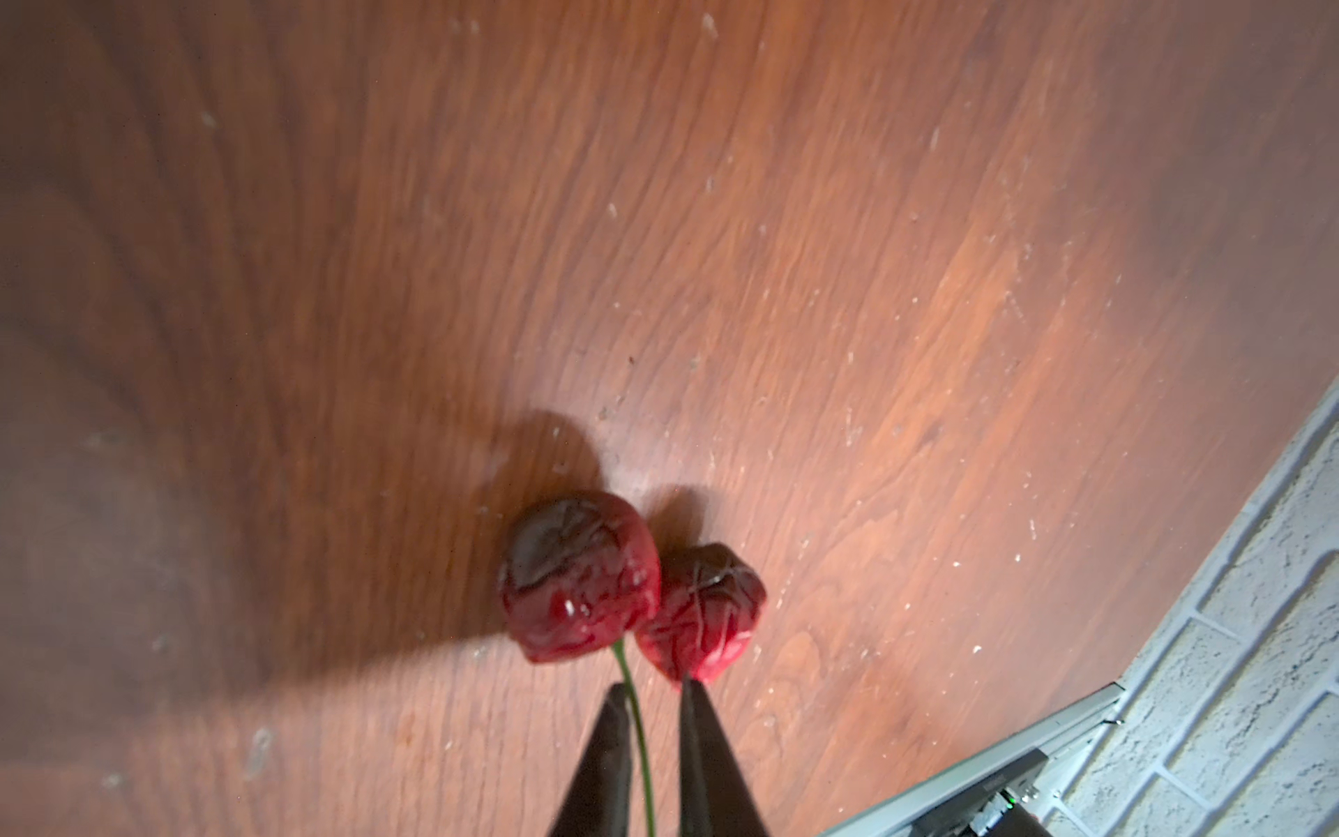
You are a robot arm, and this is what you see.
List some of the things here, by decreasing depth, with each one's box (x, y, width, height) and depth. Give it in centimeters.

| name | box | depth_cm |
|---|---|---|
| wrinkled red cherry | [636, 543, 130, 141] | 10.0 |
| wrinkled red cherry | [498, 492, 162, 171] | 8.4 |

